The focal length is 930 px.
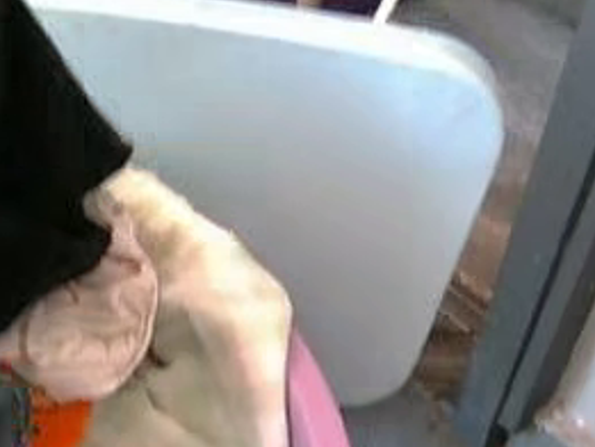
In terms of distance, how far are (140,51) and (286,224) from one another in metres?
0.099

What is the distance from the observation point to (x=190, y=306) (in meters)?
0.322

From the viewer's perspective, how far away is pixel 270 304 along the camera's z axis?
31.6cm

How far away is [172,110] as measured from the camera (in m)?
0.396

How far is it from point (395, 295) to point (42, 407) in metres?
0.194

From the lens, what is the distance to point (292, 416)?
0.994 ft

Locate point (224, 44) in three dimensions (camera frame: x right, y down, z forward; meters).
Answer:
(-0.030, -0.071, 0.380)

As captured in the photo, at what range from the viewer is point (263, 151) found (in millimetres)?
404

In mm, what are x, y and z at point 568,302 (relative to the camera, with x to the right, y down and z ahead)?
(257, 76, 884)

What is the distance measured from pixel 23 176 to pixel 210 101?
0.138 m

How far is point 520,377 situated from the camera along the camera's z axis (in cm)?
96.3

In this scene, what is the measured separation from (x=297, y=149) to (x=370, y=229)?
0.051 metres

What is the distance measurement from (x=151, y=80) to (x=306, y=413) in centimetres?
16.5

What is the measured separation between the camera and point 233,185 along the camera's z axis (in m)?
0.413

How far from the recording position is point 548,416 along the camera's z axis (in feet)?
3.280

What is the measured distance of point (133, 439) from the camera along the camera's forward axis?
319mm

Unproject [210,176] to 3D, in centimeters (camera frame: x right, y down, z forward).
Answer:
(-3.9, -2.0, 41.1)
